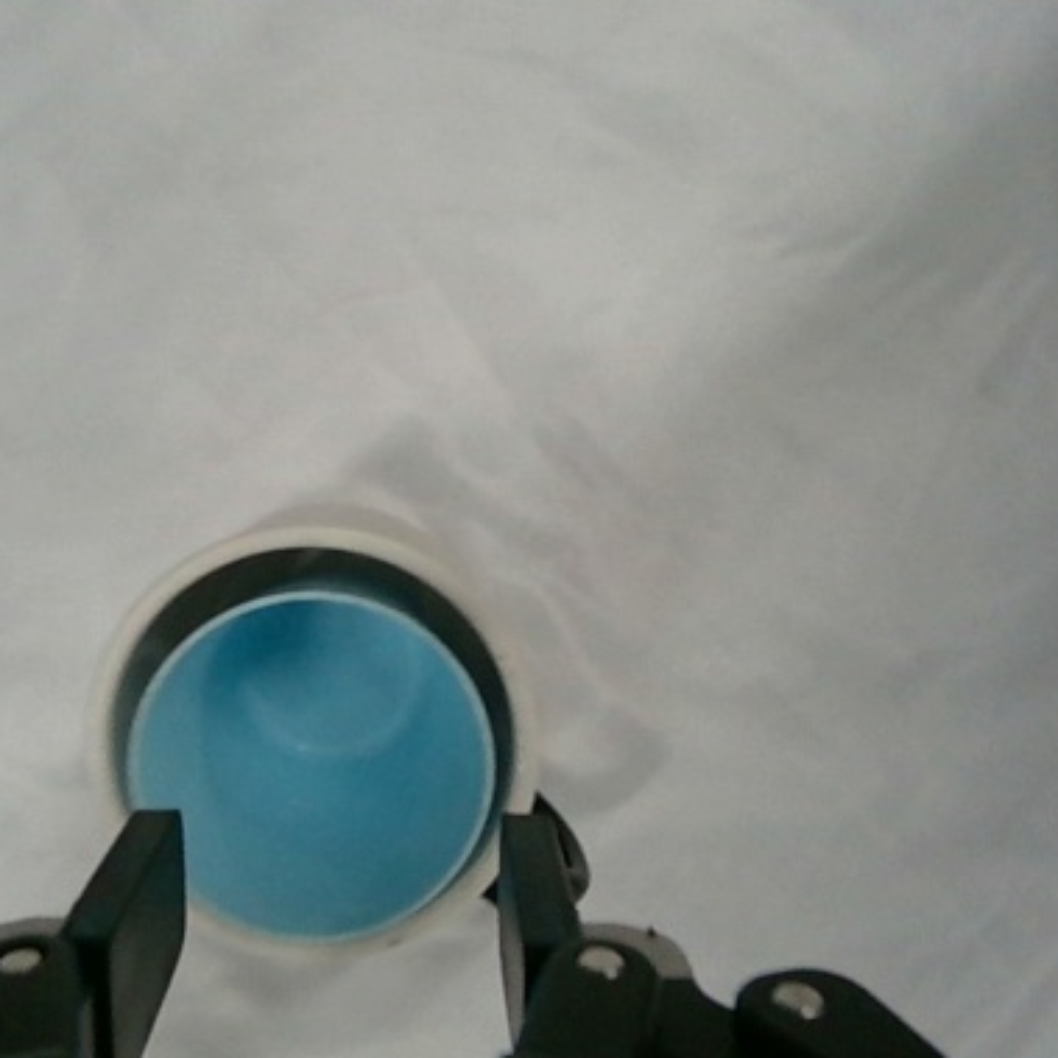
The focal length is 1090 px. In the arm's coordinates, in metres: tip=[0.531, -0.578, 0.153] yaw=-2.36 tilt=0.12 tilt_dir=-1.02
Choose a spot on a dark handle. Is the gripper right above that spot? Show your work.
Dark handle: at (548, 827)
Where the gripper would land: (352, 780)
Error right in the picture: about 0.030 m
Error up in the picture: about 0.016 m (measured parallel to the ground, though from here the point appears below the landing spot)
Picture right, in the arm's axes = (cos(yaw), sin(yaw)) = (cos(-2.36), sin(-2.36)) = (-0.710, -0.704)
Picture up, in the arm's axes = (-sin(yaw), cos(yaw)) = (0.704, -0.710)
Move = error right * picture right + error up * picture up = 0.030 * (-0.710, -0.704) + 0.016 * (0.704, -0.710) = (-0.010, -0.032) m
Goal = tip + move = (0.531, -0.578) + (-0.010, -0.032) = (0.521, -0.610) m
Length of the move = sqrt((-0.010)^2 + (-0.032)^2) = 0.034 m
Lined up (within 0.02 m)? 0.034 >= 0.02, so no
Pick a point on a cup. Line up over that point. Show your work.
Cup: at (305, 763)
Where the gripper would land: (352, 780)
Error right in the picture: about -0.011 m
Error up in the picture: about 0.004 m
Picture right, in the arm's axes = (cos(yaw), sin(yaw)) = (cos(-2.36), sin(-2.36)) = (-0.710, -0.704)
Picture up, in the arm's axes = (-sin(yaw), cos(yaw)) = (0.704, -0.710)
Move = error right * picture right + error up * picture up = -0.011 * (-0.710, -0.704) + 0.004 * (0.704, -0.710) = (0.011, 0.005) m
Goal = tip + move = (0.531, -0.578) + (0.011, 0.005) = (0.542, -0.573) m
Length of the move = sqrt(0.011^2 + 0.005^2) = 0.012 m
Lined up before the move (within 0.02 m)? 0.012 < 0.02, so yes
